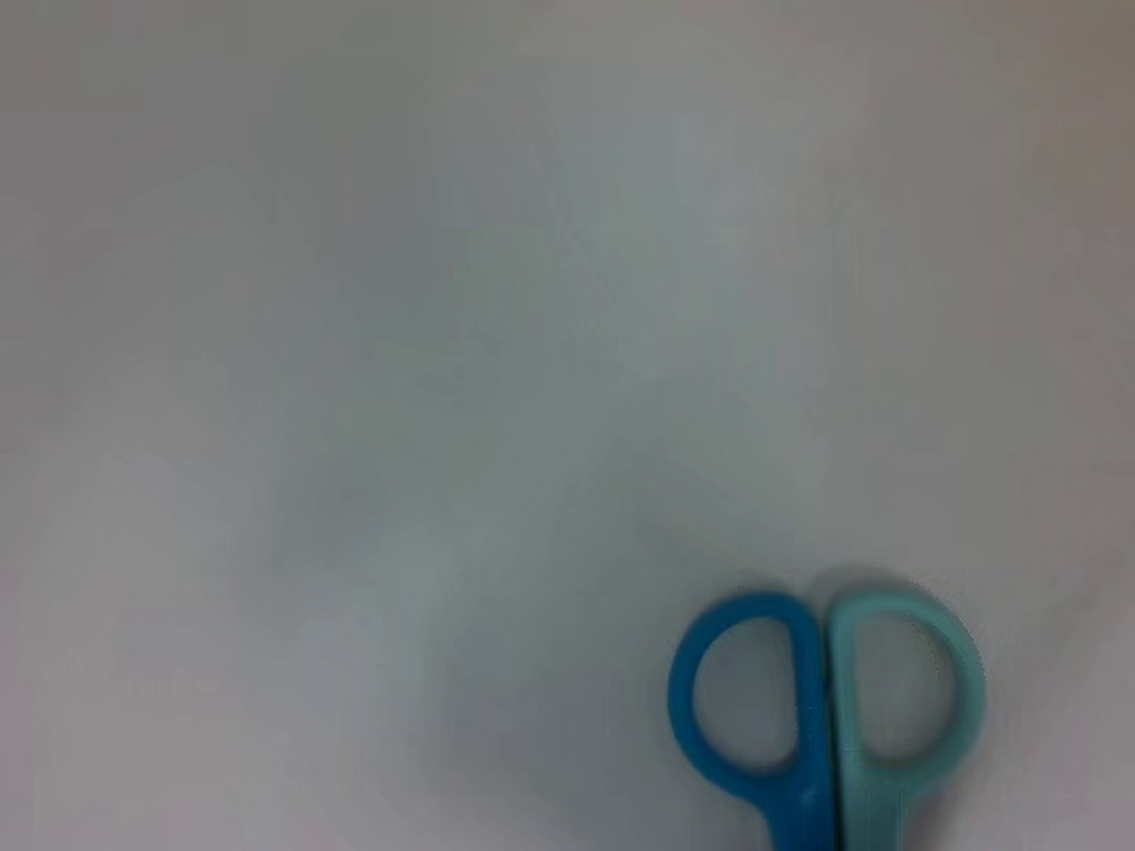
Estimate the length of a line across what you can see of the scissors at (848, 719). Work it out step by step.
Actual size ≈ 5.3 cm
Edges: (671, 719), (981, 719)
Apparent size = 981 − 671 = 310 px
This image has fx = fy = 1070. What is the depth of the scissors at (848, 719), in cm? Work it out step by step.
Distance = focal length × actual size ÷ apparent size = 1070 × 5.3 ÷ 310 = 18.3 cm
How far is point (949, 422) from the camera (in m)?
0.188
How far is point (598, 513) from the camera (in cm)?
19.0
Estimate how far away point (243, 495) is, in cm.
19.3
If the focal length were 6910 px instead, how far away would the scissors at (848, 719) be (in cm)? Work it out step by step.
Distance = focal length × actual size ÷ apparent size = 6910 × 5.3 ÷ 310 = 118.1 cm
